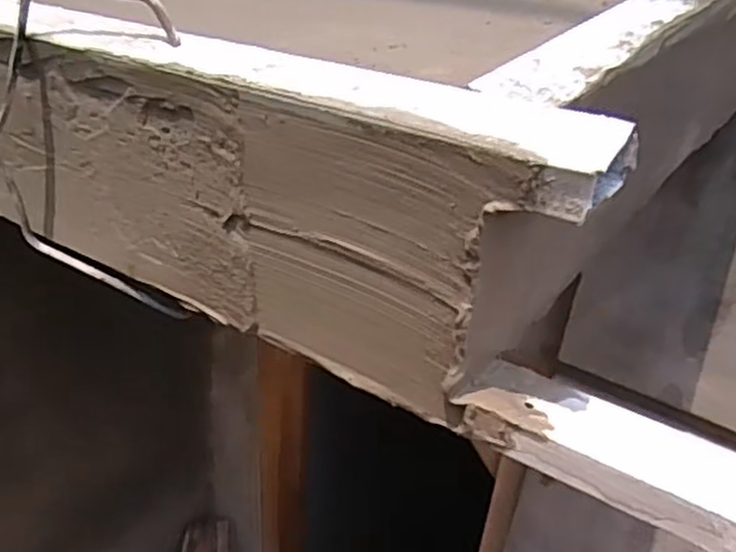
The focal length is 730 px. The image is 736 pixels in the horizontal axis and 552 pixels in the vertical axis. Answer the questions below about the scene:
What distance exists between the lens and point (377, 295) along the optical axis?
305mm

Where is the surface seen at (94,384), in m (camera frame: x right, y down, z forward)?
(-0.481, 0.191, 1.235)

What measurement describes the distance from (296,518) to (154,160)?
4.180 ft

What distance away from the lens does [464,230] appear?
26.4 cm

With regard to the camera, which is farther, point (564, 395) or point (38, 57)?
point (38, 57)

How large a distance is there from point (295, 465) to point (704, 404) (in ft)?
2.69

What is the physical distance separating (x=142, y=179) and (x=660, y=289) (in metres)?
0.60

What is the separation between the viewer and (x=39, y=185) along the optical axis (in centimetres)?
42.5

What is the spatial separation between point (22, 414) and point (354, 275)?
1.01 m

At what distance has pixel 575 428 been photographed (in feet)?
0.95

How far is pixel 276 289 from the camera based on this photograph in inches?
13.39

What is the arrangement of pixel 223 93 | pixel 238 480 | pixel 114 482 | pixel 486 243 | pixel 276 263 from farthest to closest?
pixel 238 480, pixel 114 482, pixel 276 263, pixel 223 93, pixel 486 243

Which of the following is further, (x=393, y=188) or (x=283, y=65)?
(x=283, y=65)

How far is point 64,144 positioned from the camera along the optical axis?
38.9cm

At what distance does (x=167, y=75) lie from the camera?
315 mm

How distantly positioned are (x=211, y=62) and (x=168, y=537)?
1371mm

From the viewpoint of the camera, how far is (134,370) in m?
1.30

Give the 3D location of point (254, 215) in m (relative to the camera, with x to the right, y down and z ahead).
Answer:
(-0.050, -0.027, 0.324)

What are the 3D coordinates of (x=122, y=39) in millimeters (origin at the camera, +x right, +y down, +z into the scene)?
(-116, -112, 344)

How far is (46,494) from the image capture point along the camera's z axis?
1.21 metres

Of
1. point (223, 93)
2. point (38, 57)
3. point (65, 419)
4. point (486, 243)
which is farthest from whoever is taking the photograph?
point (65, 419)

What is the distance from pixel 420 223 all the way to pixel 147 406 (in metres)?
1.20

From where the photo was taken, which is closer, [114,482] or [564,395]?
[564,395]
